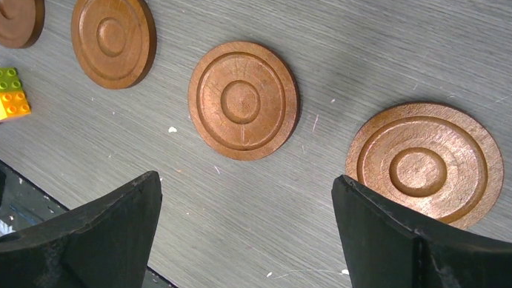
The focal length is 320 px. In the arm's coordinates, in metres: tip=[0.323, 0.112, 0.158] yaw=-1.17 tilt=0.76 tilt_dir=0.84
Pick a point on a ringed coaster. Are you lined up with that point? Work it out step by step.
Ringed coaster: at (113, 28)
Where the gripper would land, going straight down: (311, 130)
Error right in the picture ~ -0.209 m
Error up in the picture ~ 0.096 m
Picture right, in the arm's axes = (cos(yaw), sin(yaw)) = (cos(-1.17), sin(-1.17)) = (0.390, -0.921)
Picture up, in the arm's axes = (-sin(yaw), cos(yaw)) = (0.921, 0.390)
Move = error right * picture right + error up * picture up = -0.209 * (0.390, -0.921) + 0.096 * (0.921, 0.390) = (0.007, 0.230) m
Target = tip + move = (0.323, 0.112) + (0.007, 0.230) = (0.330, 0.342) m
Distance to move = sqrt(0.007**2 + 0.230**2) = 0.230 m
Lined up (within 0.02 m)? 0.230 >= 0.02, so no
